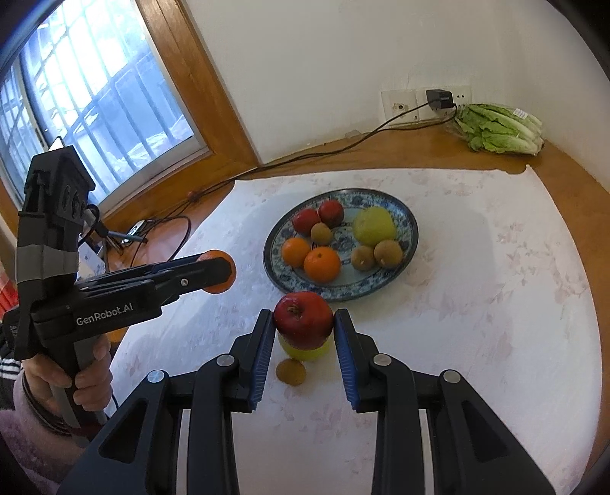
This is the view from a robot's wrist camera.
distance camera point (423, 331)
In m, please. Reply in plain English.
Along the camera's viewing axis, point (423, 331) is 0.172 meters out.
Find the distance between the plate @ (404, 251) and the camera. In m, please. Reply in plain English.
From where the picture was taken, the plate @ (404, 251) is about 0.220 meters away.
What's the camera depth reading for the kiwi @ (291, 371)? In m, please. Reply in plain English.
The distance from the camera to the kiwi @ (291, 371) is 0.169 meters.
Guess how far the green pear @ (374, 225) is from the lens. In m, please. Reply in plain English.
The picture puts the green pear @ (374, 225) at a depth of 0.216 meters.
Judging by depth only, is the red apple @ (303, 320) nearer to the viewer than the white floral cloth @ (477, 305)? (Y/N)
Y
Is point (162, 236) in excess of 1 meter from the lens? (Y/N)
N
